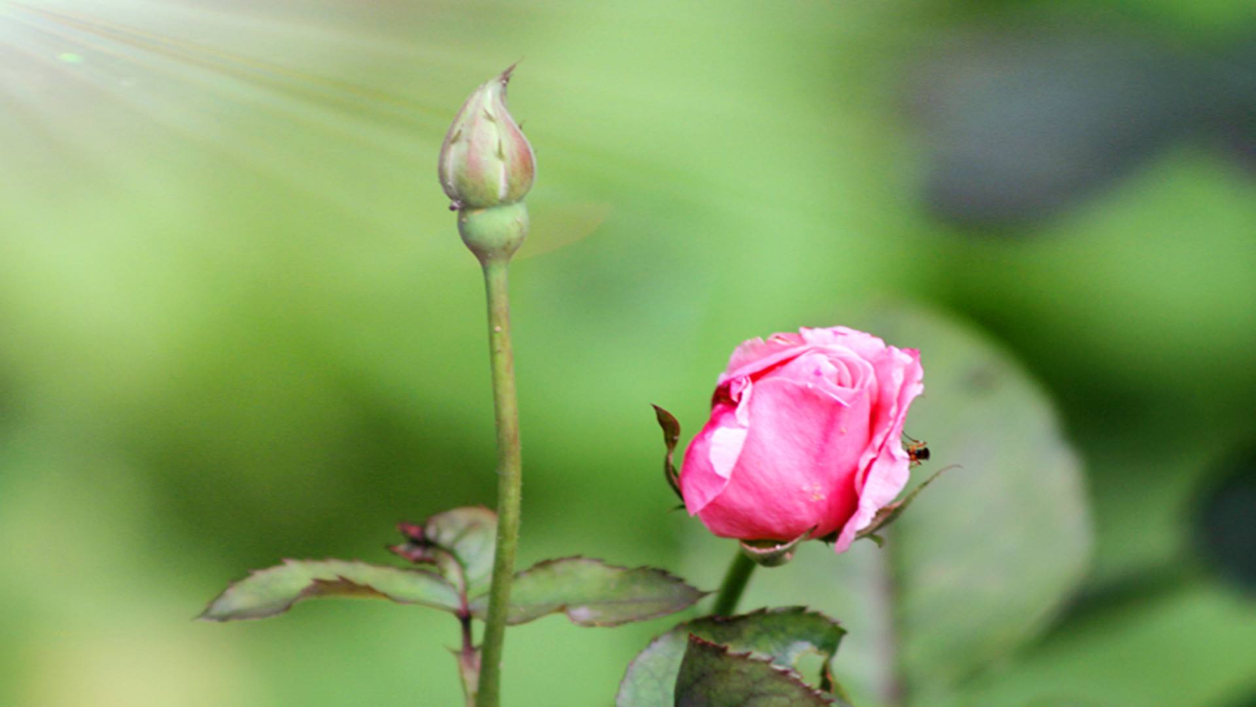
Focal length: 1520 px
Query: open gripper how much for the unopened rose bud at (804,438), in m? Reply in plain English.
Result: The unopened rose bud at (804,438) has a width of 0.045m.
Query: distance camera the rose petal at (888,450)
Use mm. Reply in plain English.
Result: The camera sees the rose petal at (888,450) at a depth of 248mm.
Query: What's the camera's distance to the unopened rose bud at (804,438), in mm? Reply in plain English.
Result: The estimated depth of the unopened rose bud at (804,438) from the camera is 253mm.
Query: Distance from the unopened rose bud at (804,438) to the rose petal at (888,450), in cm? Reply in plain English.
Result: The straight-line distance between the rose petal at (888,450) and the unopened rose bud at (804,438) is 1.4cm.
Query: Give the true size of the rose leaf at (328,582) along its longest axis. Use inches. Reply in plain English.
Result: Tip to tip, the rose leaf at (328,582) measures about 1.7in.
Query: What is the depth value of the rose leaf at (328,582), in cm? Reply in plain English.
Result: In camera coordinates, the rose leaf at (328,582) has a depth of 26.4cm.
